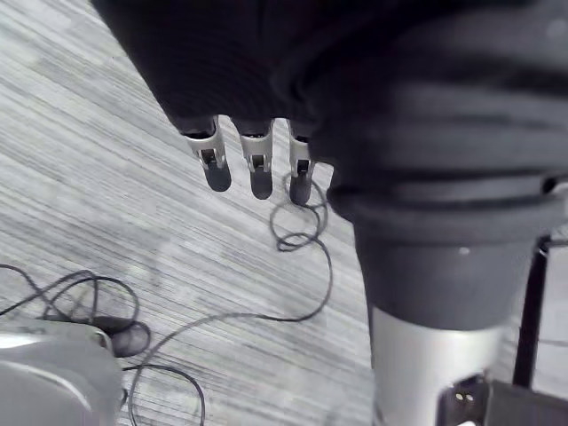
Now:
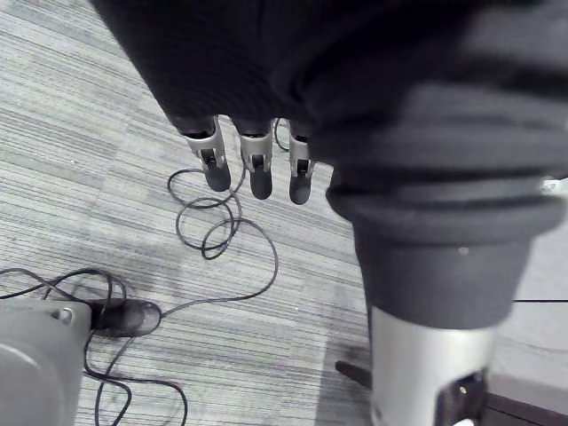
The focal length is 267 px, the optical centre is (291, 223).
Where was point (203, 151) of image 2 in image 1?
on the gripper
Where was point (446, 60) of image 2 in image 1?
on the gripper
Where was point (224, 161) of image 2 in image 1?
on the gripper
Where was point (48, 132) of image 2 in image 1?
hidden
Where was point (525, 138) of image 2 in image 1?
on the gripper
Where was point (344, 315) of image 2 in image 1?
hidden
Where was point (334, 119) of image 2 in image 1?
on the gripper
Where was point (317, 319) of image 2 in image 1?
hidden
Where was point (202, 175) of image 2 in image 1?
hidden
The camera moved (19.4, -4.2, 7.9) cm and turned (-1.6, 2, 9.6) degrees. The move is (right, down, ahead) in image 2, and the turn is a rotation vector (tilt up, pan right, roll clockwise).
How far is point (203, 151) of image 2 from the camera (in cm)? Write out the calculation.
Same point in image 1: it moves with the camera, so can't triangulate
Depth: about 12.7 cm
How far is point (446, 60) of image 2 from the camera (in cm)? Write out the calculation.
Same point in image 1: it moves with the camera, so can't triangulate
Depth: about 4.3 cm
